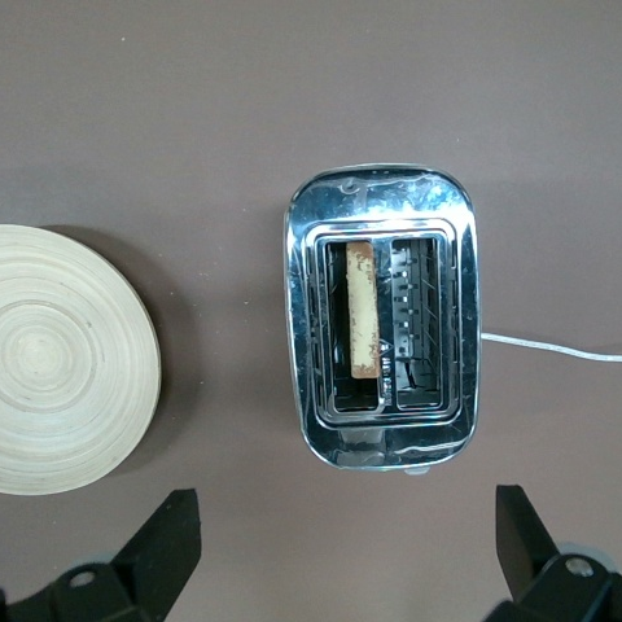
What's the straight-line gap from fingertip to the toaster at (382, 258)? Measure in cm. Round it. 25
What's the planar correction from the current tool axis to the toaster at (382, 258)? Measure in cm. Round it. right: 1, then up: 8
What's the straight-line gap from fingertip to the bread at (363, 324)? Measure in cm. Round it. 23
